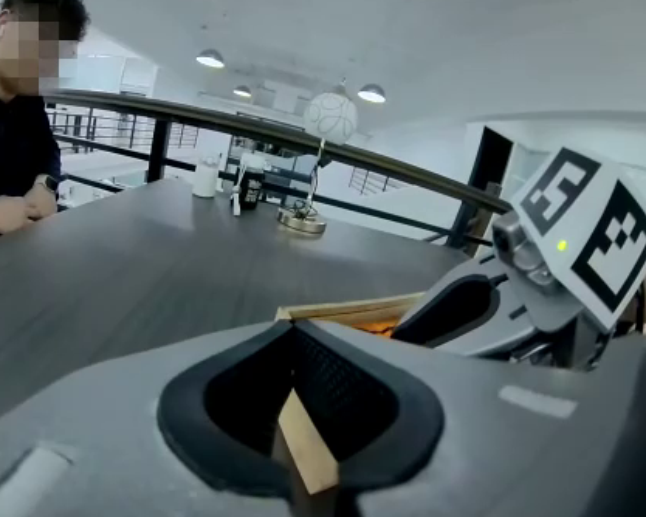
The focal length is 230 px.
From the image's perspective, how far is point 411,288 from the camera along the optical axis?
19.19 inches

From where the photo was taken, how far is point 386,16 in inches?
87.55

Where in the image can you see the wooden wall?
(305,443)

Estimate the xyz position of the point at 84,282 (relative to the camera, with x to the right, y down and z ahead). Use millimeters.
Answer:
(-276, 44, 200)

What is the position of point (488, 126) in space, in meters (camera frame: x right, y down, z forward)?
(2.965, -2.125, 3.240)

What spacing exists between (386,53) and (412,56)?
45.9 cm

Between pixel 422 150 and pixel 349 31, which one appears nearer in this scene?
pixel 349 31

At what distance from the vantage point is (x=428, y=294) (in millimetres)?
211

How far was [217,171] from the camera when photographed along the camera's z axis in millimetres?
599

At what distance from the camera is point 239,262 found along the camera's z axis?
1.229 ft

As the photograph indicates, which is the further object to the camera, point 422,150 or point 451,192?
point 422,150

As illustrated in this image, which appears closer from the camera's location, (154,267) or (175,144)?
(154,267)

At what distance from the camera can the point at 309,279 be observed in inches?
15.83

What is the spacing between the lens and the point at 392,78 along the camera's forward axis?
3.585 meters

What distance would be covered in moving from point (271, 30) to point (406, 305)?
4.760 m

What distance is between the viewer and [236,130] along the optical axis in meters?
0.711

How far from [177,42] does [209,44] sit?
0.673 metres

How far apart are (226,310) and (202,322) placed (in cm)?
3.6
